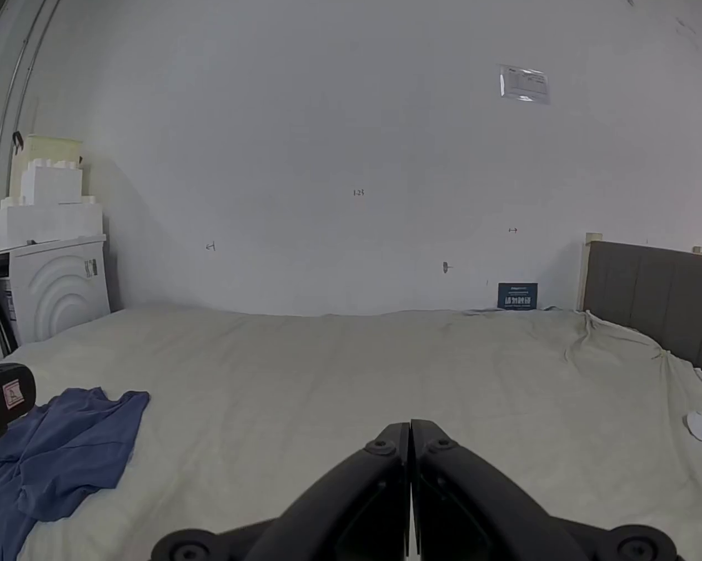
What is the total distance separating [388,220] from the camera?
1.176 metres

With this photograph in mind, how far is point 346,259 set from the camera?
1.221 meters

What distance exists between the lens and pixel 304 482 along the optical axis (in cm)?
37.2

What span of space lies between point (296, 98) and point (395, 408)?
3.859 ft

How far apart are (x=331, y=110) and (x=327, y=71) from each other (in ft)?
0.586

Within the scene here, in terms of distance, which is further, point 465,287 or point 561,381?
point 465,287

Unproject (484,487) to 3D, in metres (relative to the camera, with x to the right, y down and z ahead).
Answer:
(0.029, 0.049, 0.059)

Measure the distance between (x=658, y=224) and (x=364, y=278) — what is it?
1.430 meters

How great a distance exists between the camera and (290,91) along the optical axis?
113.9 cm

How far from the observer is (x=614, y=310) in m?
0.789

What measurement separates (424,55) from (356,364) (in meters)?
1.173

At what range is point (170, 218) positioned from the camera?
1301 millimetres

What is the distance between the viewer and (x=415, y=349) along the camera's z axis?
80.8cm

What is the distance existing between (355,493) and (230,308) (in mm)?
1365

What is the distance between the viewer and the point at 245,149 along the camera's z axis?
1.205m

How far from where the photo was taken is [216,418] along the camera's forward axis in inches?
20.16

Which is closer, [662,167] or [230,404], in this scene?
[230,404]

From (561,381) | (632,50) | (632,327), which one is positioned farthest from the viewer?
(632,50)

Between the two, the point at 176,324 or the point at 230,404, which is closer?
the point at 230,404

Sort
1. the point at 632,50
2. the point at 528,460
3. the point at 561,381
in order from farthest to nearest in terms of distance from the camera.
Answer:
the point at 632,50 > the point at 561,381 > the point at 528,460

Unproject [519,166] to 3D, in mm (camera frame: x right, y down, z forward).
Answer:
(644, -462, 1066)

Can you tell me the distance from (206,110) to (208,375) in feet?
3.706

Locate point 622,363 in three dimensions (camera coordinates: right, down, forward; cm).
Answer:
(64.2, 20.5, 54.6)
